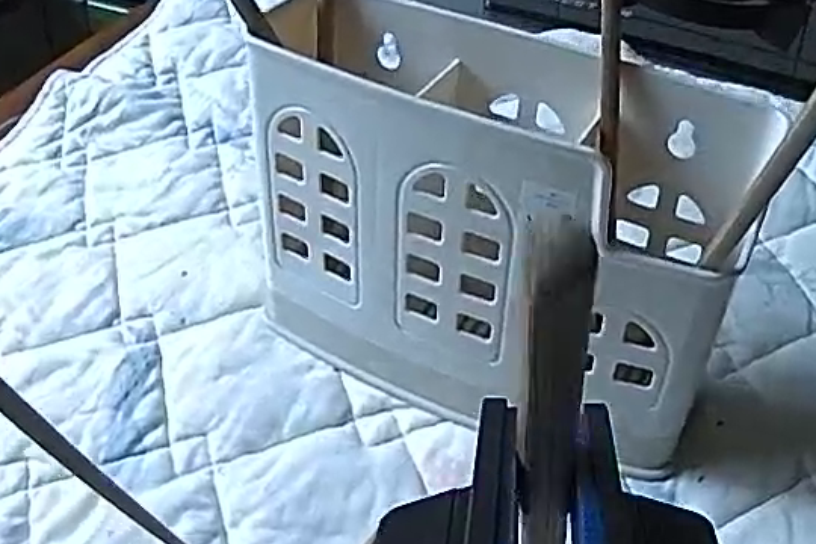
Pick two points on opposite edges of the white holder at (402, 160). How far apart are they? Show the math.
Physical size ≈ 15.6 cm
Edges: (427, 406), (531, 35)
Size in the image = √((531 − 427)² + (406 − 35)²) = 385 px
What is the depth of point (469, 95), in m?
0.37
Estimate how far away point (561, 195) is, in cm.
30.0
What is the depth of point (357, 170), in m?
0.33
